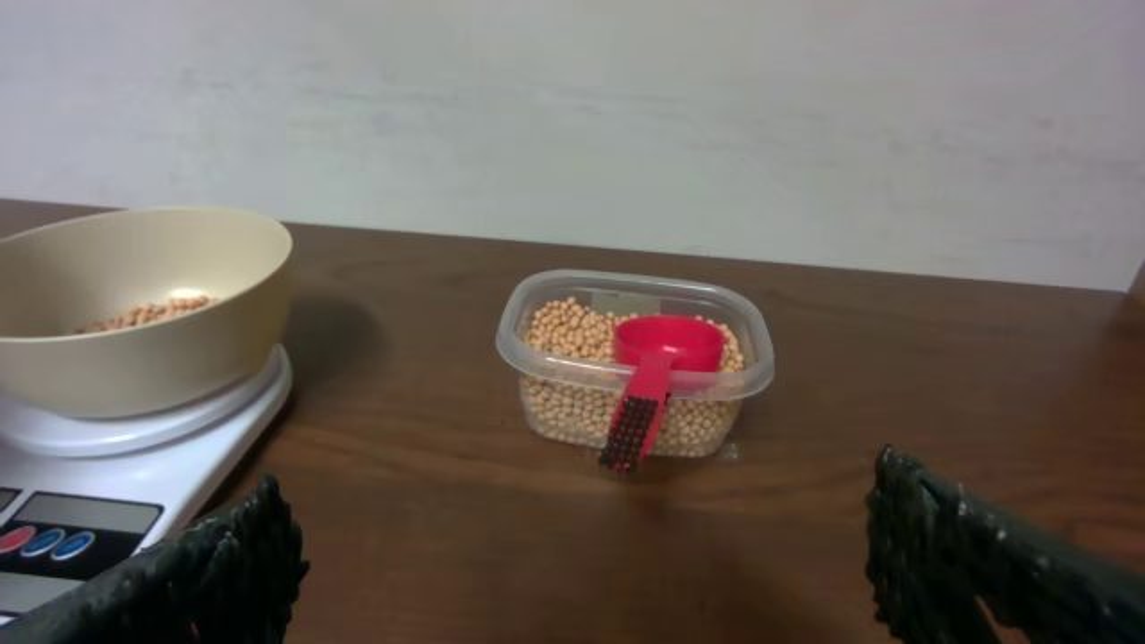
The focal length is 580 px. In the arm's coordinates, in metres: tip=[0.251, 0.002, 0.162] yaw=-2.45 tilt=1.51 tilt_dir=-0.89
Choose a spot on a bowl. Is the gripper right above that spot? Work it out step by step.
Bowl: pixel (97, 265)
Spot straight below the gripper: below the picture
Gap right in the picture ~ -0.297 m
Gap up in the picture ~ 0.272 m
Picture right, in the arm's axes = (cos(yaw), sin(yaw)) = (cos(-2.45), sin(-2.45)) = (-0.770, -0.638)
Picture up, in the arm's axes = (-sin(yaw), cos(yaw)) = (0.638, -0.770)
Move = gap right * picture right + gap up * picture up = -0.297 * (-0.770, -0.638) + 0.272 * (0.638, -0.770) = (0.402, -0.020) m
New position = tip + move = (0.251, 0.002) + (0.402, -0.020) = (0.653, -0.018) m
Distance to move = sqrt(0.402**2 + (-0.020)**2) = 0.402 m
Lined up (within 0.02 m)? 0.402 >= 0.02, so no
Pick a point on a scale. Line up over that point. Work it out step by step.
Scale: pixel (110, 482)
Spot straight below the gripper: below the picture
Gap right in the picture ~ -0.219 m
Gap up in the picture ~ 0.145 m
Picture right, in the arm's axes = (cos(yaw), sin(yaw)) = (cos(-2.45), sin(-2.45)) = (-0.770, -0.638)
Picture up, in the arm's axes = (-sin(yaw), cos(yaw)) = (0.638, -0.770)
Move = gap right * picture right + gap up * picture up = -0.219 * (-0.770, -0.638) + 0.145 * (0.638, -0.770) = (0.261, 0.028) m
New position = tip + move = (0.251, 0.002) + (0.261, 0.028) = (0.512, 0.030) m
Distance to move = sqrt(0.261**2 + 0.028**2) = 0.262 m
Lined up before moving (within 0.02 m)? 0.262 >= 0.02, so no
